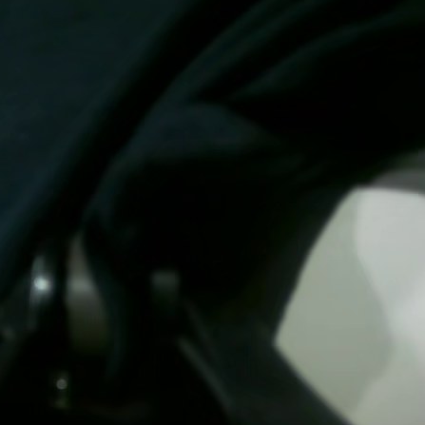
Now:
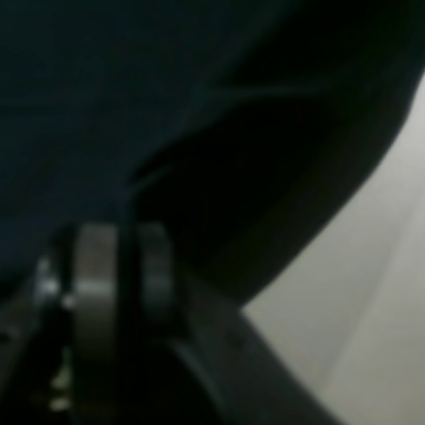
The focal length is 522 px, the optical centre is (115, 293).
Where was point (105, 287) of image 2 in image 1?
moved
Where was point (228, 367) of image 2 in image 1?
on the gripper
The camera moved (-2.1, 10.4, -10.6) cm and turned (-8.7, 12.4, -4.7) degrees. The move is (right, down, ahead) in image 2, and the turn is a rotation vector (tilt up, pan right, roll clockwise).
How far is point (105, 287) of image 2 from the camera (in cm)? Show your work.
Same point in image 1: it moved, so can't triangulate
Estimated depth ≈ 9.2 cm
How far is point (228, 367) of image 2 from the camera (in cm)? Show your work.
Same point in image 1: it moves with the camera, so can't triangulate
Estimated depth ≈ 7.5 cm
